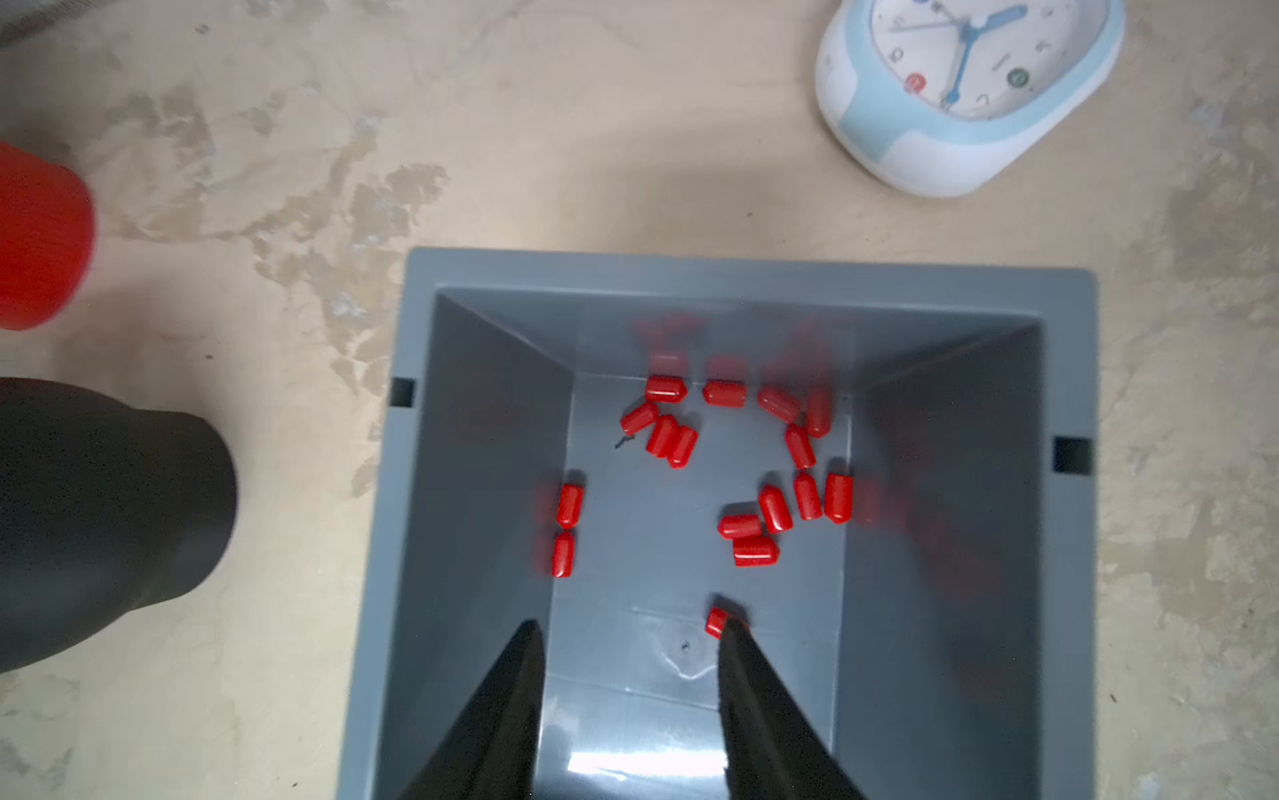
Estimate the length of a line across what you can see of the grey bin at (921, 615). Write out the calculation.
True size ≈ 15.7 cm
Edges: (373, 524), (1093, 531)
Size in the image = √((1093 - 373)² + (531 - 524)²) = 720 px
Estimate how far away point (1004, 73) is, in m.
0.18
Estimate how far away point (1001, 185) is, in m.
0.20
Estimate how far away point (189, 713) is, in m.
0.25
